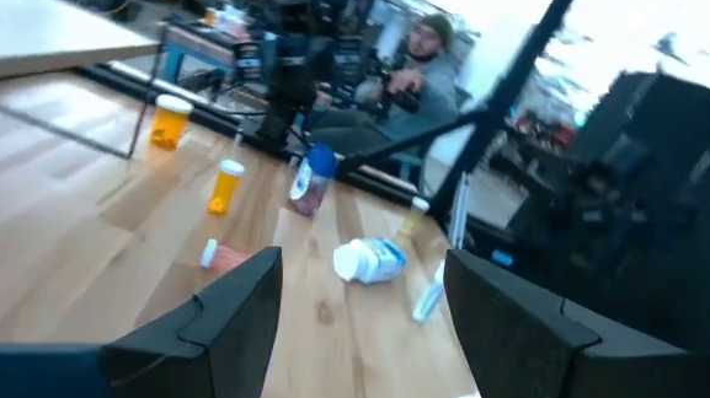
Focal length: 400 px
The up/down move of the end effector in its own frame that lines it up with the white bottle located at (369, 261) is 17cm down.
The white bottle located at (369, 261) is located 36cm from the end effector's fingertips.
